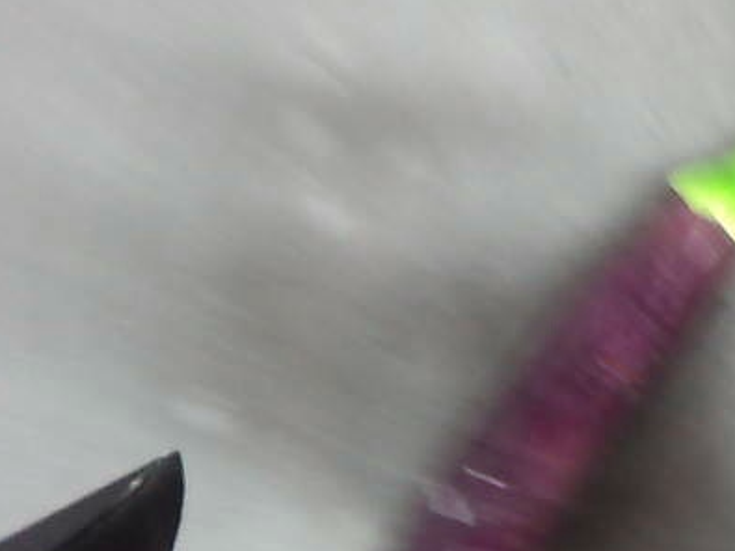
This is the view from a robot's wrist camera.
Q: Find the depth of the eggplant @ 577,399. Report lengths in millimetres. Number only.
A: 220
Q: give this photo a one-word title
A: purple
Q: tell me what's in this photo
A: a blurry shot of a long purple object with a bright green end on a grey surface, with a dark gripper tip poking in at the lower left.
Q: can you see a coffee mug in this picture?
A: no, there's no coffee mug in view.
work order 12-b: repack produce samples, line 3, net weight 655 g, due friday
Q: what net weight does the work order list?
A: 655 g
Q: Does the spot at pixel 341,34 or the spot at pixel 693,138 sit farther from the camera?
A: spot at pixel 341,34
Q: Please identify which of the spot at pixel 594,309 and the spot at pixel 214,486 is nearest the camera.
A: spot at pixel 594,309
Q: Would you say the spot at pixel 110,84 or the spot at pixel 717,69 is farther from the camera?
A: spot at pixel 110,84
